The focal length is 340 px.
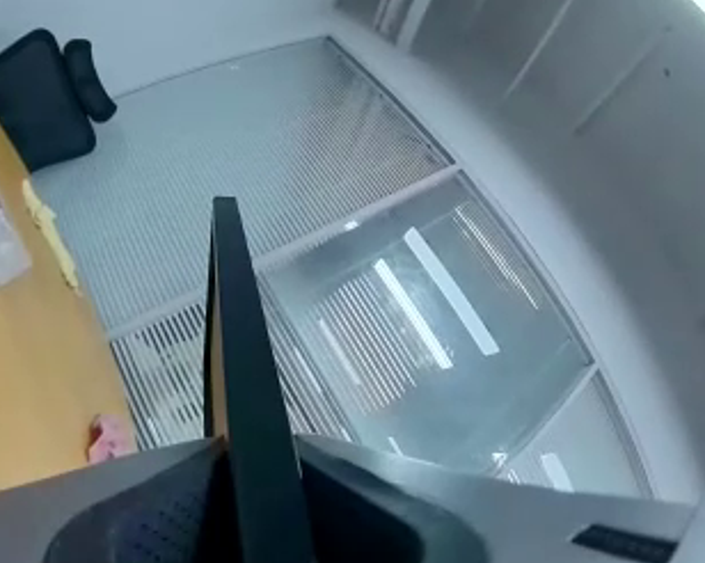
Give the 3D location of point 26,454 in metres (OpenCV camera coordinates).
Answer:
(-0.368, 0.219, 0.269)

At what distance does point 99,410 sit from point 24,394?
0.28 metres

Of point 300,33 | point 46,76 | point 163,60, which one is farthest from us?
point 300,33

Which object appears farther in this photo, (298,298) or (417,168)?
(417,168)

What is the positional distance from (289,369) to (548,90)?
232.0 cm

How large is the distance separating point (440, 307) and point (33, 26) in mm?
1991

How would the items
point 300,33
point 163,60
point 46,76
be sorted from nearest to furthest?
point 46,76, point 163,60, point 300,33

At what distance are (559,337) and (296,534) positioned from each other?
1702 millimetres

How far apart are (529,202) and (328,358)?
4.096 feet

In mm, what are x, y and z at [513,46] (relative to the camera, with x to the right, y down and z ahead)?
(1133, -1482, 2012)

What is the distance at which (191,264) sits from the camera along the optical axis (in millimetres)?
1093

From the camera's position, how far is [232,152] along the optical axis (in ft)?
4.30

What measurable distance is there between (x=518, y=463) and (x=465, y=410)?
0.30 metres

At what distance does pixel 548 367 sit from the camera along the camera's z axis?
1.42 m

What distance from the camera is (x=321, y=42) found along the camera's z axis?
5.839 ft

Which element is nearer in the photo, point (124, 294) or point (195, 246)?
point (124, 294)

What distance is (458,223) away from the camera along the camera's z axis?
1.54 meters

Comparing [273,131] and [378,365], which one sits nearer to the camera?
[378,365]

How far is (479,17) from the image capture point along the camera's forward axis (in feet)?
6.50

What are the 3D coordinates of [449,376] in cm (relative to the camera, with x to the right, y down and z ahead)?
(35.9, 34.2, 127.7)

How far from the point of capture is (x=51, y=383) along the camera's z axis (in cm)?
41.0

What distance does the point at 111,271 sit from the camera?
3.234ft

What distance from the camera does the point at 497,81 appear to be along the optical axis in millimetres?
2024
